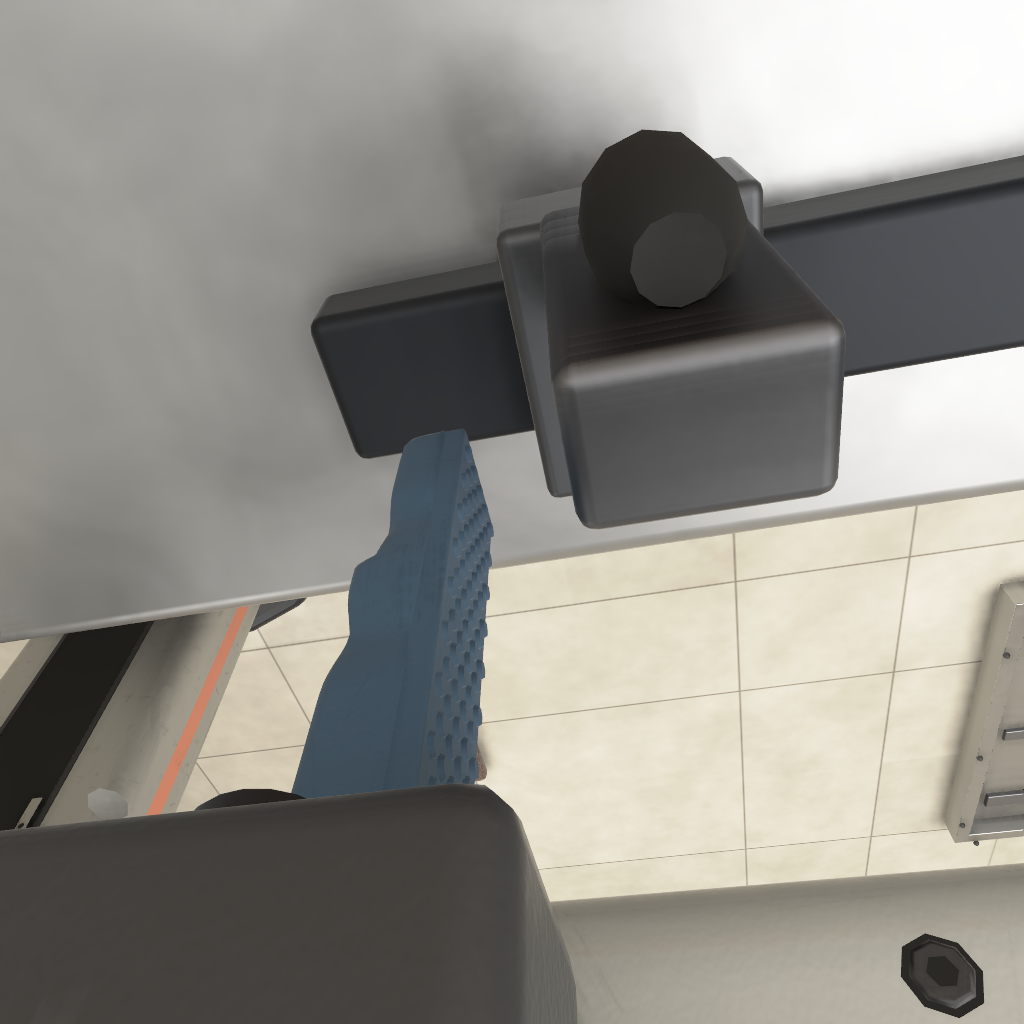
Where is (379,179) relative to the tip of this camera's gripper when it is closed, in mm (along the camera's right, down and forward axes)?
(-29, -80, 59)

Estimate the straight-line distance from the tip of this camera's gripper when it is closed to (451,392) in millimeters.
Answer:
78

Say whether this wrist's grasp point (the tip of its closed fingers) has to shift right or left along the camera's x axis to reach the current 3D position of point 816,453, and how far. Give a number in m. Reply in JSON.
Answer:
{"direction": "right", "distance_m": 0.045}

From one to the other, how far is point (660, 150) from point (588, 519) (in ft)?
0.160

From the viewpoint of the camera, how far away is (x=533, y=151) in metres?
0.191

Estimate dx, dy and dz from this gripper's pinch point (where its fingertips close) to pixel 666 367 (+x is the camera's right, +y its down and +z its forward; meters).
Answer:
(0.024, -0.011, -0.046)

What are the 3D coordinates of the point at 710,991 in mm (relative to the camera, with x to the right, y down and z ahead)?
(12, 29, 45)

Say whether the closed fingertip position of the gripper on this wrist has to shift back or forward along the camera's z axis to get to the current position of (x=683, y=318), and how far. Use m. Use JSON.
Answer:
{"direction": "back", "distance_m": 0.040}

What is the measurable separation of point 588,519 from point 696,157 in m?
0.049

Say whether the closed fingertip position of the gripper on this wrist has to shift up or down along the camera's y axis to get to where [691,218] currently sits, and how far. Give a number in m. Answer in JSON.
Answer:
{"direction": "up", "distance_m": 0.029}

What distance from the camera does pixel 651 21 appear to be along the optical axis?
0.572 feet

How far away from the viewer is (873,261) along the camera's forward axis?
0.612 feet

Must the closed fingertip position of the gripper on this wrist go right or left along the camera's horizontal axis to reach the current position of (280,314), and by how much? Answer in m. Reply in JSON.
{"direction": "left", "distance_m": 0.062}

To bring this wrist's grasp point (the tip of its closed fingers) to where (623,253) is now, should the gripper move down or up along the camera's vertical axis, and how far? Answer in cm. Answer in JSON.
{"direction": "up", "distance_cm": 2.6}

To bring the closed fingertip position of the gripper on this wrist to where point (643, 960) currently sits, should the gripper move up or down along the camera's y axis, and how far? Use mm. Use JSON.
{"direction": "down", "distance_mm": 35}

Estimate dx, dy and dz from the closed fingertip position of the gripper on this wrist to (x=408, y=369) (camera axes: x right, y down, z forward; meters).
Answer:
(-0.023, -0.032, 0.068)

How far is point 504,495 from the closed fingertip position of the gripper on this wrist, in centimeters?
11.7

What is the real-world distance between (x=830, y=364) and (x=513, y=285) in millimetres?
88

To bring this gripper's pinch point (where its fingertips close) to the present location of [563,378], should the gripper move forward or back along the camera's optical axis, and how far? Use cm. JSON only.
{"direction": "back", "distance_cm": 4.4}

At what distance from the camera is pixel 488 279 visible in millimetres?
197
